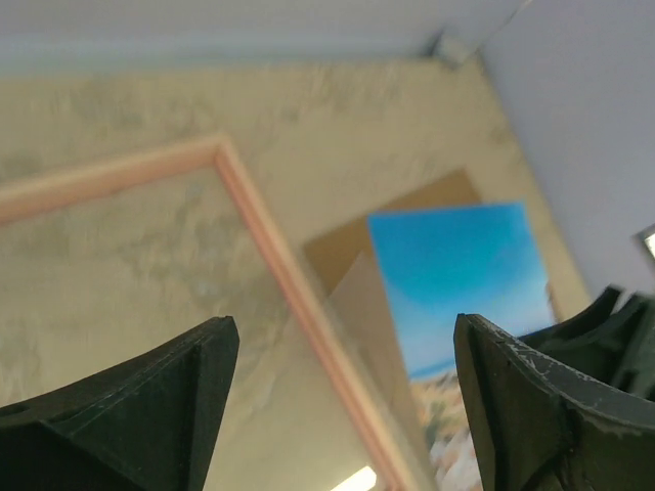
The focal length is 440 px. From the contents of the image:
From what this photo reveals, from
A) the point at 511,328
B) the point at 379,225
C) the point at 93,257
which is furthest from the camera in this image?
the point at 511,328

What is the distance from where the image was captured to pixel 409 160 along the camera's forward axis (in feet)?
1.997

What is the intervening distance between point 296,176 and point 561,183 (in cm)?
48.2

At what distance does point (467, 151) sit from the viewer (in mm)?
667

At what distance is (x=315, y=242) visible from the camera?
50.2 centimetres

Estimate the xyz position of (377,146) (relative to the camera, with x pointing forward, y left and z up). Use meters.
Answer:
(0.589, -0.068, 0.133)

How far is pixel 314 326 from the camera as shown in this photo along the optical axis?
0.472 metres

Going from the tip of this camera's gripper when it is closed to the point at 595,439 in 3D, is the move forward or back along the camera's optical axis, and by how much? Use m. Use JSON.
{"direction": "back", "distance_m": 0.088}

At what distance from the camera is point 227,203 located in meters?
0.475

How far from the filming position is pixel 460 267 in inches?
22.85

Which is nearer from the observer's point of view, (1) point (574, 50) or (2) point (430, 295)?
(2) point (430, 295)

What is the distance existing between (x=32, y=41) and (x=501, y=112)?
0.654 meters

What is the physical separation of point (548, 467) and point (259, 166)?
463mm

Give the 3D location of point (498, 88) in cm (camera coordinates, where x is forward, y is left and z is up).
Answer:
(77.7, -31.3, 28.7)

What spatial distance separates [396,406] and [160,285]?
0.277 meters

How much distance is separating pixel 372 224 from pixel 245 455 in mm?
287

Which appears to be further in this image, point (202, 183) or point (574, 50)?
point (574, 50)

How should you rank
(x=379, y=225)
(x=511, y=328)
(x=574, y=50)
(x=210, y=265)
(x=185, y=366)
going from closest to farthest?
1. (x=185, y=366)
2. (x=210, y=265)
3. (x=379, y=225)
4. (x=511, y=328)
5. (x=574, y=50)

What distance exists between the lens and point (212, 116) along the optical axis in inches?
19.67

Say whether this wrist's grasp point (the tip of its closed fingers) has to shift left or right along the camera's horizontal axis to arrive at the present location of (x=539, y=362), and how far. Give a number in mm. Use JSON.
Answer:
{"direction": "right", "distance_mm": 41}

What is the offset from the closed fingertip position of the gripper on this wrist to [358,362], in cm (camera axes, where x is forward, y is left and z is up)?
(33.2, -2.8, -10.2)

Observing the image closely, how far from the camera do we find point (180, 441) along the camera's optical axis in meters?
0.107

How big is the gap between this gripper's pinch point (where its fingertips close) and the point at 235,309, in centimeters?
31.4

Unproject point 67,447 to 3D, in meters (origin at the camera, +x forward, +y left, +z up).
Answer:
(0.069, 0.039, -0.030)

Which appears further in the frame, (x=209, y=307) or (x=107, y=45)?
(x=107, y=45)

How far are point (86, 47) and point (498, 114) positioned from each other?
60.0cm

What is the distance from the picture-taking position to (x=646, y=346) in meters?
0.261
